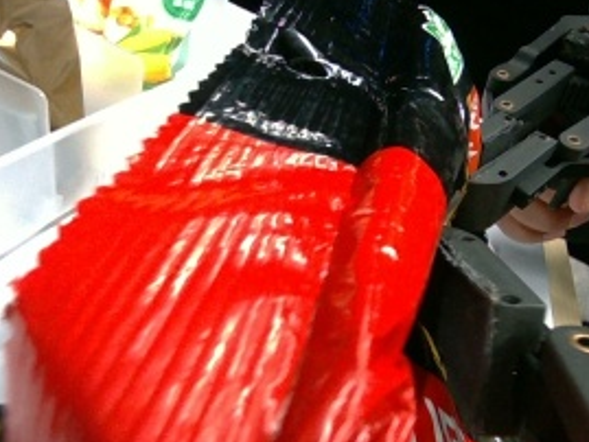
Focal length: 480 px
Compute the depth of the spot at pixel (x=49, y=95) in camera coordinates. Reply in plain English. The spot at pixel (x=49, y=95) sits about 181 mm away.
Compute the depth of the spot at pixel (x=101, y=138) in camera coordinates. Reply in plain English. The spot at pixel (x=101, y=138) sits about 197 mm away.
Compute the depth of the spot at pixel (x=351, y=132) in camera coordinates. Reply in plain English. The spot at pixel (x=351, y=132) sits about 80 mm away.
